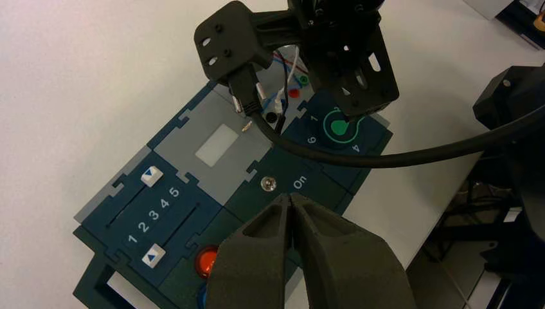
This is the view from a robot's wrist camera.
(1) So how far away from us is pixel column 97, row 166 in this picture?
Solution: Its depth is about 37.2 centimeters.
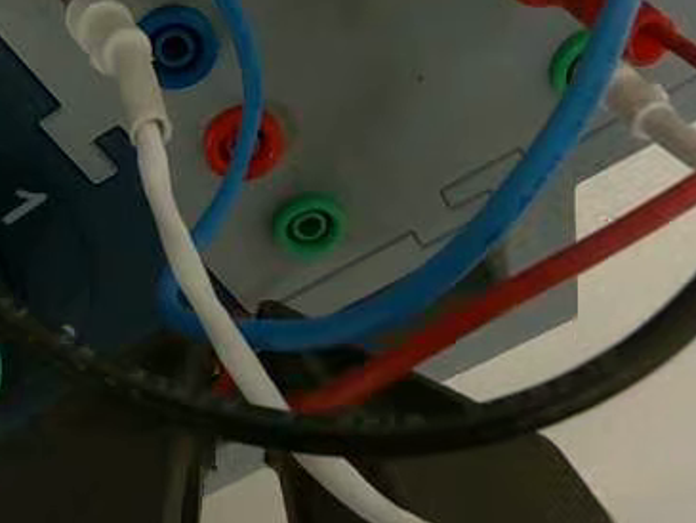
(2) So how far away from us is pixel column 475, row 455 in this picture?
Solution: Its depth is about 8.5 centimeters.
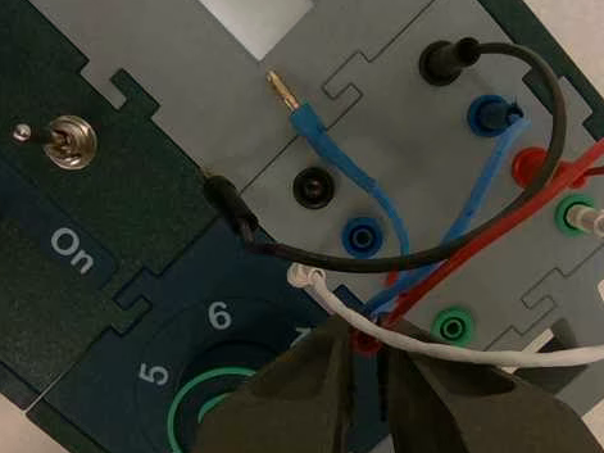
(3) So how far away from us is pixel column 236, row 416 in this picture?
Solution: Its depth is about 8.0 centimeters.
